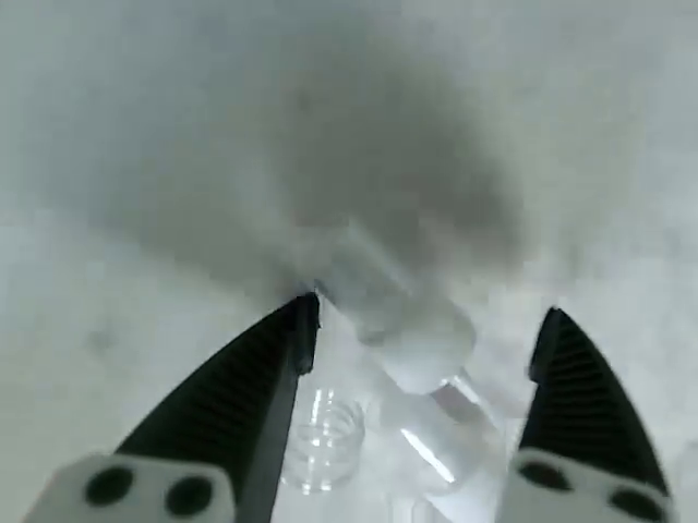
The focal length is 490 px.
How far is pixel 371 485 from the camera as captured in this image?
15.6 cm

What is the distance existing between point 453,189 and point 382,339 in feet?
0.150

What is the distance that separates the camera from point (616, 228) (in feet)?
0.439

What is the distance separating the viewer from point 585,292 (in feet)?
0.459

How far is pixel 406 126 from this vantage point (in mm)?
119

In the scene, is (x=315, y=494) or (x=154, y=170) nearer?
(x=154, y=170)

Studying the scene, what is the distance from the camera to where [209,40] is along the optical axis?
0.354ft

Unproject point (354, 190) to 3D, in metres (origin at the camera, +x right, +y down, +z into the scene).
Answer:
(-0.001, -0.018, 0.123)

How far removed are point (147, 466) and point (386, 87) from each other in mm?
91

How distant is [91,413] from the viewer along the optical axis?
0.137 m

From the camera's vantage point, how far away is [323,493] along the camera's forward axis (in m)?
0.155

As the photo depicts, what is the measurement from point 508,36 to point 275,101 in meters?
0.056

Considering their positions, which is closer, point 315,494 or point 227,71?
point 227,71

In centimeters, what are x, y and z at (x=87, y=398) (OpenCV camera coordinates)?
(-7.5, 3.7, 13.6)

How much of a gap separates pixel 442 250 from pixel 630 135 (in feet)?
0.181

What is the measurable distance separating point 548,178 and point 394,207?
4.0cm

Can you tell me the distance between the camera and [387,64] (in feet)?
0.373

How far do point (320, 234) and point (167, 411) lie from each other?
0.055 m

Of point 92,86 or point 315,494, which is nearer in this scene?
point 92,86

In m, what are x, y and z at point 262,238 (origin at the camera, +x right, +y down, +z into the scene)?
(-0.025, -0.006, 0.125)

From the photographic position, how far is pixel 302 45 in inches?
4.34
